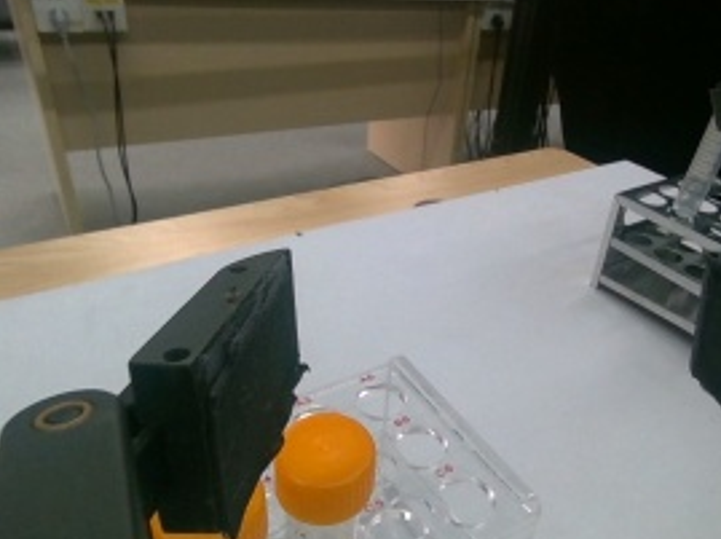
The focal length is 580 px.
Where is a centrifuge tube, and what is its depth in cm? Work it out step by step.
Position in the image: (328, 457)
Endpoints: (282, 506), (363, 506)
Apparent size = 363 − 282 = 81 px
True size ≈ 1.6 cm
Depth = focal length × true size / apparent size = 580 × 1.6 / 81 = 11.5 cm
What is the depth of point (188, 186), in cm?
198.5
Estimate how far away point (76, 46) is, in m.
1.251
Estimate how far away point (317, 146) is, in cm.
241.8
